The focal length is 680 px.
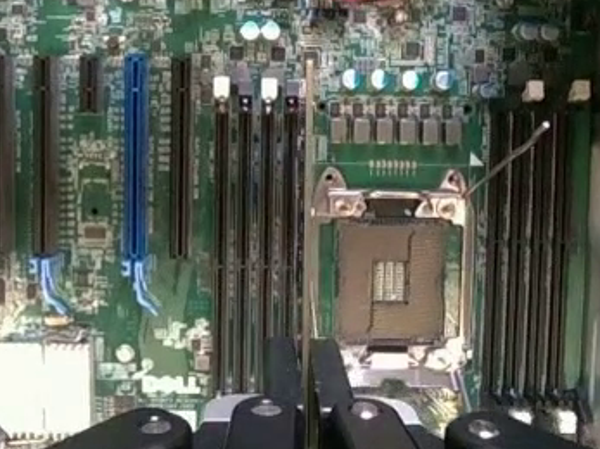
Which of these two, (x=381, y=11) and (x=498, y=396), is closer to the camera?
(x=381, y=11)

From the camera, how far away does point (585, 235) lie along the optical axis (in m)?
0.327

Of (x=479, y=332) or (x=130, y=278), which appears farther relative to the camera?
(x=479, y=332)

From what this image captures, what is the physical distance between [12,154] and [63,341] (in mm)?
88

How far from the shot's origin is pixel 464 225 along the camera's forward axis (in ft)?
1.046

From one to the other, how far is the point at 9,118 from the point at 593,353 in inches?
11.23

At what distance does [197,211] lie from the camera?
30.9 cm

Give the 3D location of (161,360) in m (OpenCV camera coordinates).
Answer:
(-0.064, 0.062, 0.315)

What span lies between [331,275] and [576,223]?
4.57 inches

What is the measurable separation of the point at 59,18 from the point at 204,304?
0.146 m

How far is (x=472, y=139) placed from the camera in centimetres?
31.5

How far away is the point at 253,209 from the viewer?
308 mm

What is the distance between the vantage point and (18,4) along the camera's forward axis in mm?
287

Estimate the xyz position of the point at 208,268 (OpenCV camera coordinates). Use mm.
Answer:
(-42, 20, 312)

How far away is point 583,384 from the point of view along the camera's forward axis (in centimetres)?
33.3

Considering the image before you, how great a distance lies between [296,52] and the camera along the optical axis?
30.3 centimetres

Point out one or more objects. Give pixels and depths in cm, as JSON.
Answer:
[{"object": "ram", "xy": [291, 192], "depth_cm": 30.8}, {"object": "CPU socket", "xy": [393, 280], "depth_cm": 31.9}]

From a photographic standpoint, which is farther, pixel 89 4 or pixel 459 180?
pixel 459 180
